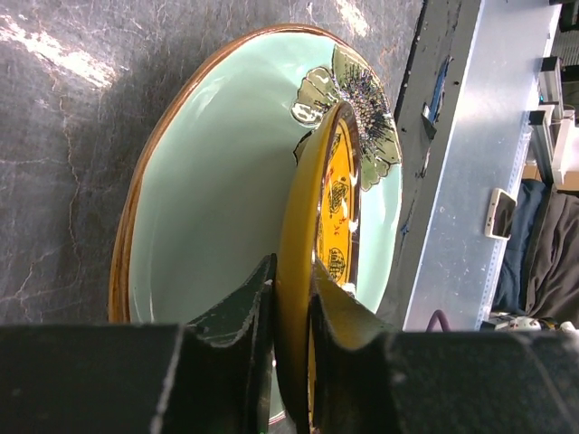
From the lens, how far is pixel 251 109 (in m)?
0.151

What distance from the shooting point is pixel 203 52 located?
158mm

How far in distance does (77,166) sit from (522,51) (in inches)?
27.24

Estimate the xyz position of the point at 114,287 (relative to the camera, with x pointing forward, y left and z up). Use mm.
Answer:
(116, 59, -23)

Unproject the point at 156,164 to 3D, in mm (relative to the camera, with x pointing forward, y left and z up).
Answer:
(114, 44, 17)

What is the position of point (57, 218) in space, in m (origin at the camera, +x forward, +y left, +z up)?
(0.126, 0.085, 0.000)

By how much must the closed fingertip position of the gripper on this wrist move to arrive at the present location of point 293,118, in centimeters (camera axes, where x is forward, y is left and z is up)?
(2.5, -0.1, 6.7)

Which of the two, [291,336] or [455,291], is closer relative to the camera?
[291,336]

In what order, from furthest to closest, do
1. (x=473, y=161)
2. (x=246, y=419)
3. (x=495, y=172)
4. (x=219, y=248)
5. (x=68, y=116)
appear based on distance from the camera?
(x=495, y=172) → (x=473, y=161) → (x=219, y=248) → (x=68, y=116) → (x=246, y=419)

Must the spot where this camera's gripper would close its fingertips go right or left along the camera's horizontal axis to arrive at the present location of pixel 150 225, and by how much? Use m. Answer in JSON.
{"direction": "left", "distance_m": 0.046}

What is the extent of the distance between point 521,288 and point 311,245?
101.2cm

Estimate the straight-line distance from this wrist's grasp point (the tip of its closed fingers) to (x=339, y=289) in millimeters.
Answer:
49

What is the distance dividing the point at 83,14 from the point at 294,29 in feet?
0.252

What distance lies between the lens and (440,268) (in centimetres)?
44.3

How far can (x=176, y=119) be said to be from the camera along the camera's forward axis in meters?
0.115

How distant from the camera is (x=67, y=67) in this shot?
0.121 m

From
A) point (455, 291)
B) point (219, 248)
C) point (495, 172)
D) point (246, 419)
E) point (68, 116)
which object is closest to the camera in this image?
point (246, 419)

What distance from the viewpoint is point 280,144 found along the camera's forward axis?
6.90 inches

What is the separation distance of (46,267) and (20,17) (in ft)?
0.268

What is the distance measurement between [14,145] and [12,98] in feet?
0.048

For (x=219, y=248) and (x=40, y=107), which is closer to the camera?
(x=40, y=107)

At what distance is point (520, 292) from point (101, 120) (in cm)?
105.3

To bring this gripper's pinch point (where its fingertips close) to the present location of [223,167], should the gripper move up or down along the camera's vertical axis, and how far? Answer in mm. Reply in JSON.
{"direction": "up", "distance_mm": 41}

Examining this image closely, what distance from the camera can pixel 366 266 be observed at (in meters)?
0.249

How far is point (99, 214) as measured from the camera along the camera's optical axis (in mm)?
137

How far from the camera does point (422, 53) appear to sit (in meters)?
0.317

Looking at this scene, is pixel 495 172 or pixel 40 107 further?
pixel 495 172
